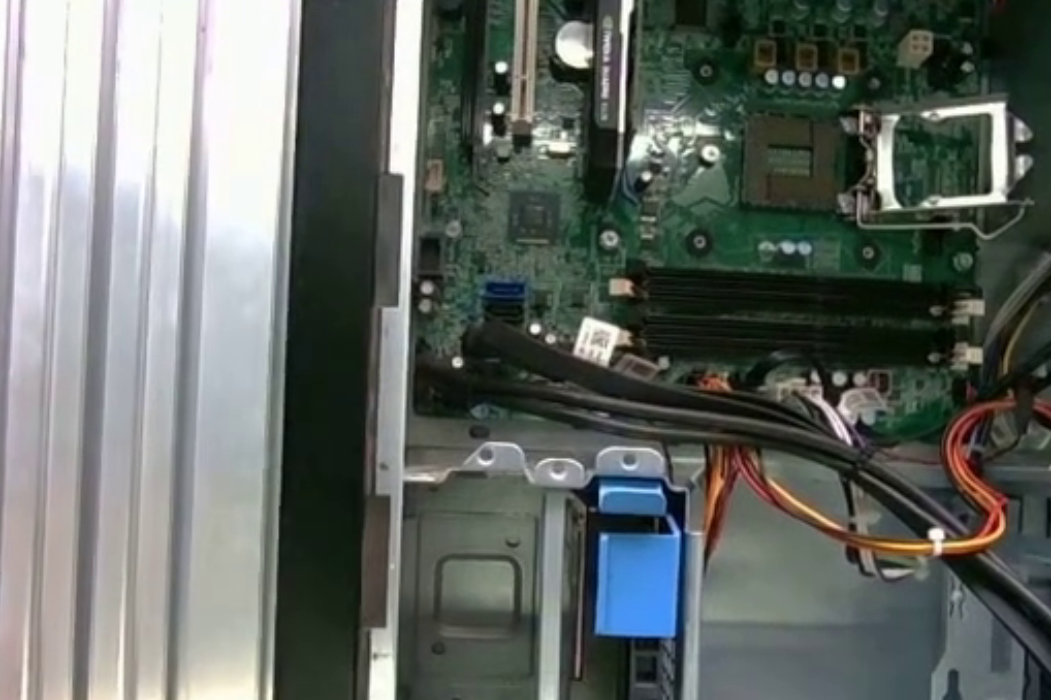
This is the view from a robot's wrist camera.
**Question:** I'm curious how long the blue latch at (641, 548) is. I need it in cm.
**Answer:** 4.1 cm.

**Question:** Would the blue latch at (641, 548) go between two walls 0.99 cm apart? True or false?
**Answer:** False.

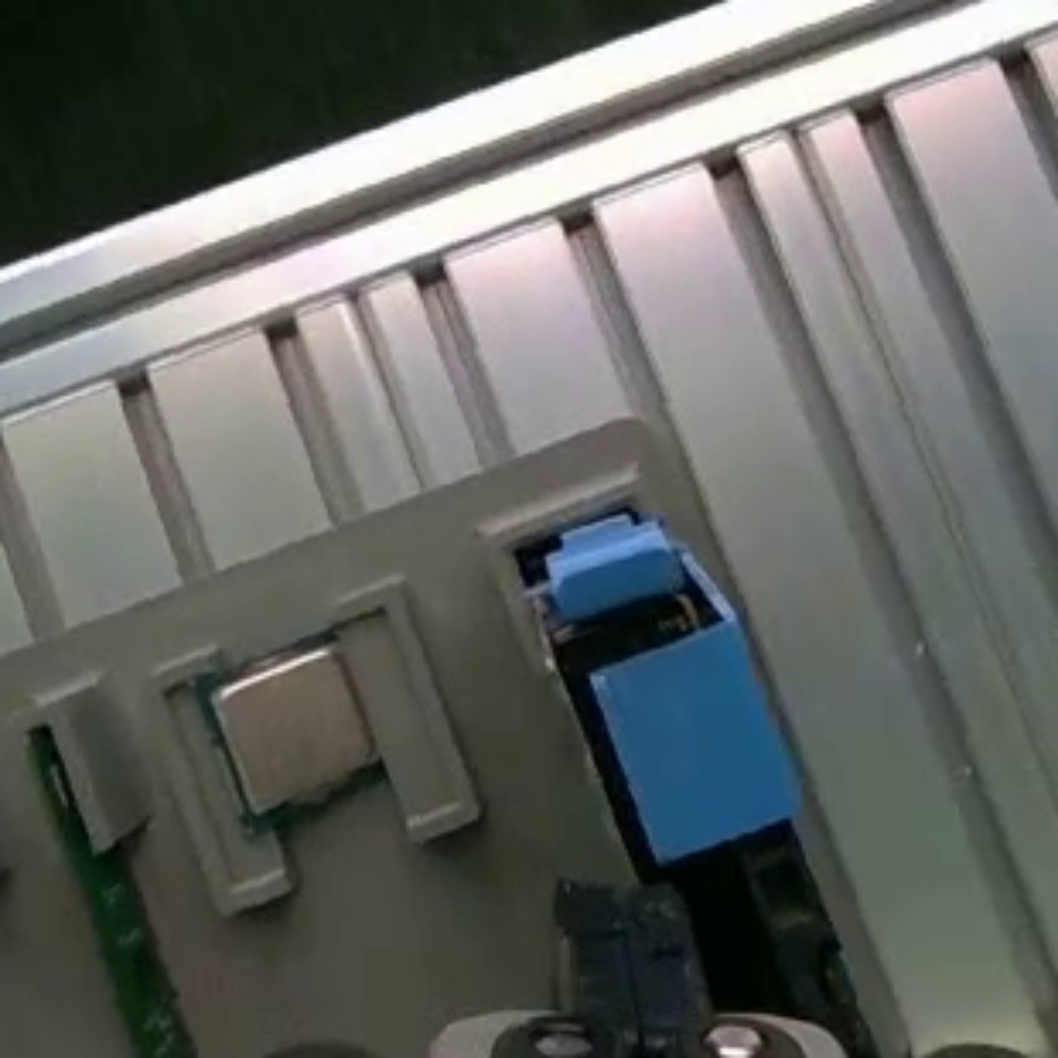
**Question:** Would the small silver chip at (291, 721) go between two walls 6 cm apart? True or false?
**Answer:** True.

